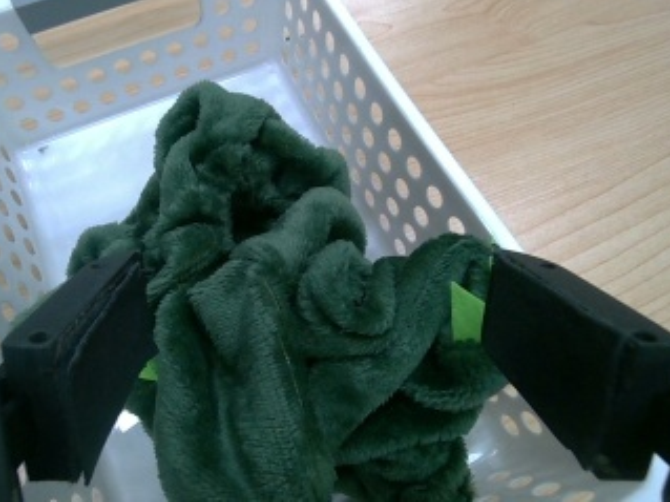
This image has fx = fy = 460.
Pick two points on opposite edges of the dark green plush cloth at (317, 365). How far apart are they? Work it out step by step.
Physical span ≈ 15.7 cm
Edges: (103, 227), (465, 460)
Span in pixels = sqrt((465 - 103)^2 + (460 - 227)^2) = 431 px
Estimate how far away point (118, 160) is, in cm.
24.1
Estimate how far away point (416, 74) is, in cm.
26.8
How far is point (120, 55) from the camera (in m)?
0.223
